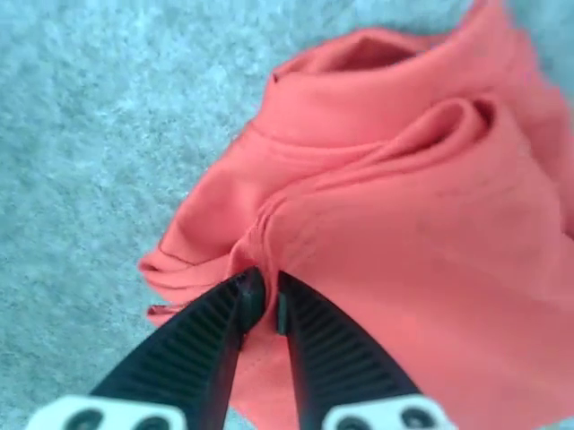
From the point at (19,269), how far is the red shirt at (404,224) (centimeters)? 14.4 cm
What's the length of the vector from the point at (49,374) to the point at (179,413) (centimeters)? 15.0 cm
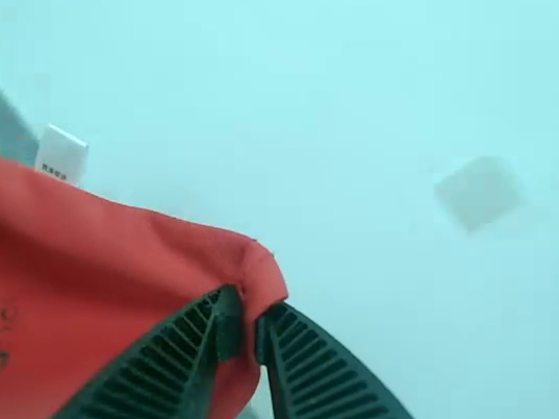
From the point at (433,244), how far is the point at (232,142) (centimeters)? 25.9 cm
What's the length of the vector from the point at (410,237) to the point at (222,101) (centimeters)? 26.7 cm
